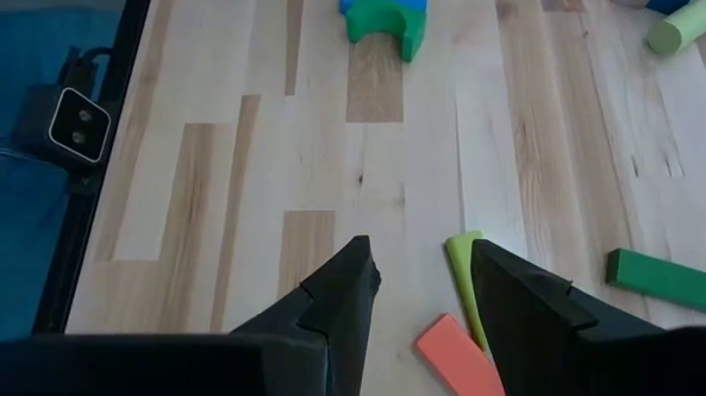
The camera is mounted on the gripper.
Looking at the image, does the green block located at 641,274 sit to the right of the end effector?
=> yes
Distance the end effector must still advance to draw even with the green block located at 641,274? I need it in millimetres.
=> around 125 millimetres
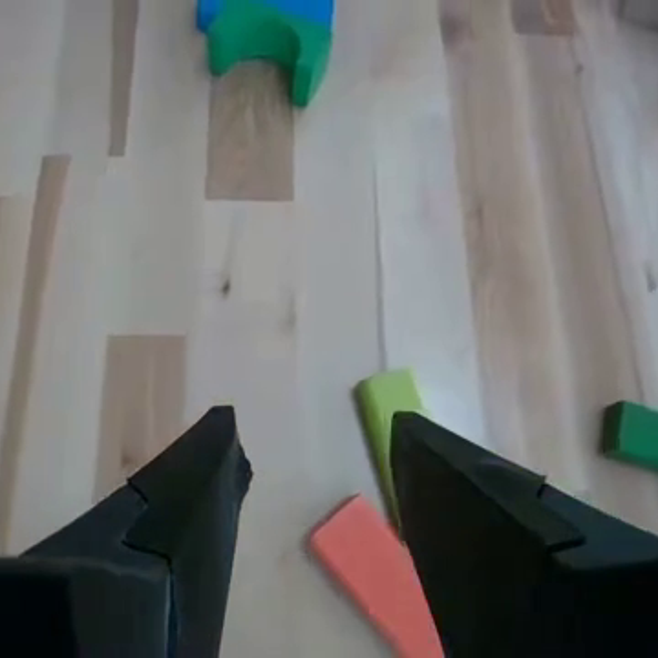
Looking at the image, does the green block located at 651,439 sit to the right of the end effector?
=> yes
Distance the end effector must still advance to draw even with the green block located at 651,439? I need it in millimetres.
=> around 130 millimetres
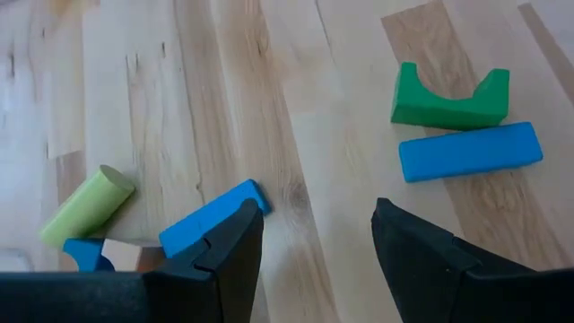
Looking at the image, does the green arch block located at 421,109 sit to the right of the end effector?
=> yes
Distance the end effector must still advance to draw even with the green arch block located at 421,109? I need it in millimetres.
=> around 78 millimetres
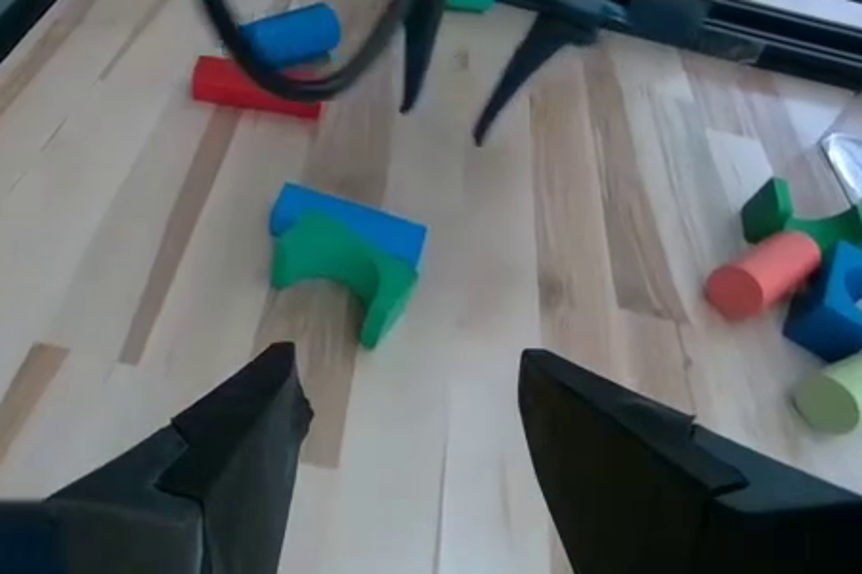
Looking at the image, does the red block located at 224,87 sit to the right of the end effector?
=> no
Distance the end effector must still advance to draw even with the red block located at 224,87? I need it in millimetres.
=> around 277 millimetres
